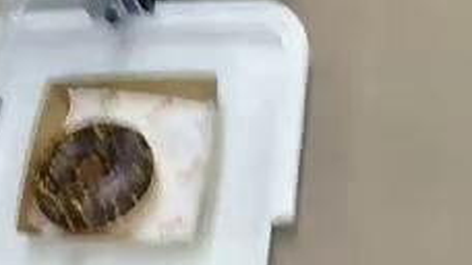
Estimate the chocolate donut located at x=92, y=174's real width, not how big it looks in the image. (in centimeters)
The chocolate donut located at x=92, y=174 has a width of 9.3 cm.
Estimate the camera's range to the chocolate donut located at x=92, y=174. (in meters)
Measured from the camera, the chocolate donut located at x=92, y=174 is 0.539 m away.
